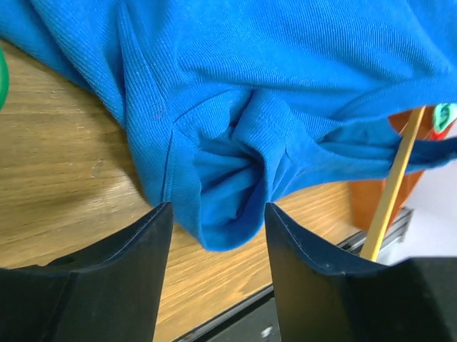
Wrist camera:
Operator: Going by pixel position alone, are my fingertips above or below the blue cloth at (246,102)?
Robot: Below
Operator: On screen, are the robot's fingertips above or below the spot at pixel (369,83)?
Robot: Below
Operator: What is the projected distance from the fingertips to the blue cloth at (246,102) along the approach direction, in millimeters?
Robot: 86 mm
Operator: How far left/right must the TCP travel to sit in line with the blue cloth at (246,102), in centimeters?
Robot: Right 1.8 cm
